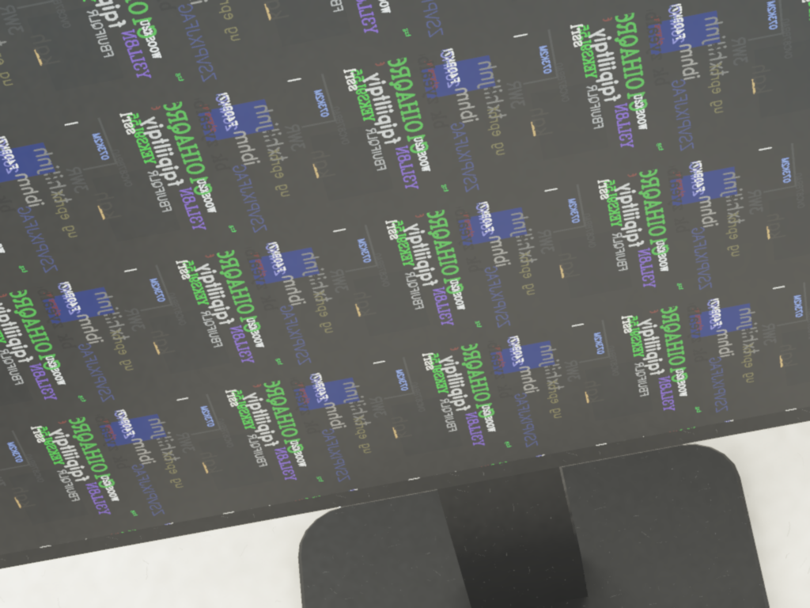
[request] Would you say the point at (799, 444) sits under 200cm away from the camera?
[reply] Yes.
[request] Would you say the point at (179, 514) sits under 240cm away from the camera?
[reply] Yes.
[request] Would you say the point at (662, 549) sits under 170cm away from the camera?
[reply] Yes.
